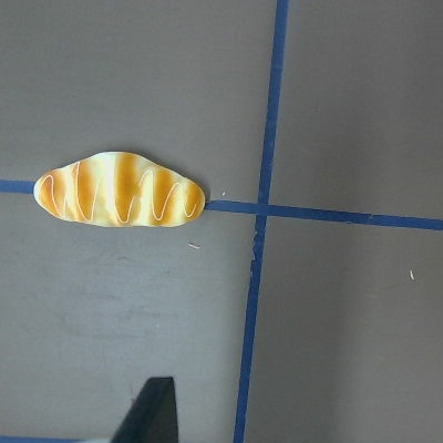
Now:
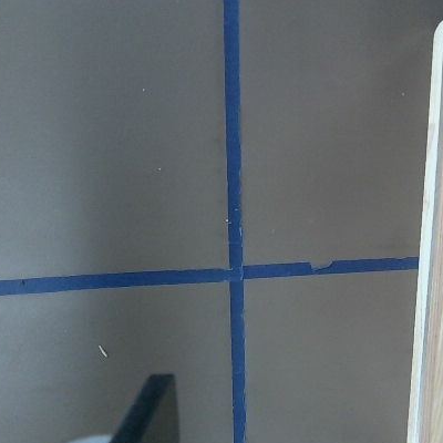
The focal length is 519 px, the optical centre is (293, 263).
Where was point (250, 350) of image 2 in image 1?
out of view
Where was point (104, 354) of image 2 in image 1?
[412, 278]
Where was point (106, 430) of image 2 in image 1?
[400, 334]
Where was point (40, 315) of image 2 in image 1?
[377, 241]
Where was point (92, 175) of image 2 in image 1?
[435, 147]
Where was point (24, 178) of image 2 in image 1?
[391, 143]
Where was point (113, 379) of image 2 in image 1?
[413, 297]
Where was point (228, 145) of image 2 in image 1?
out of view
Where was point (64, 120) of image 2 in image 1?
[426, 106]
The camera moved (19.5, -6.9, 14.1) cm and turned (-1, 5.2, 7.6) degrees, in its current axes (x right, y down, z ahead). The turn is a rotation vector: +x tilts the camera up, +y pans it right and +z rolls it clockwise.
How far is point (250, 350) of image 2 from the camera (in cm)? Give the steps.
Match in image 1: out of view, so can't triangulate
Depth by eye ≈ 37.5 cm
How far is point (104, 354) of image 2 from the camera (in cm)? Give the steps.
Match in image 1: (412, 278)
Lens distortion: small
Without the rotation = (412, 278) rotated by (1, -5.2, -7.6) degrees = (364, 256)
Parallax in x = 364 - 104 = 260 px
Pixels from centre = 364 - 293 = 71 px
Depth = (focal length * move right - pixels from centre * move ahead) / parallax = (519 * 19.5 - 71 * 14.1) / 260 = (10120.5 - 1001.1) / 260 = 9119.4 / 260 = 35.1 cm
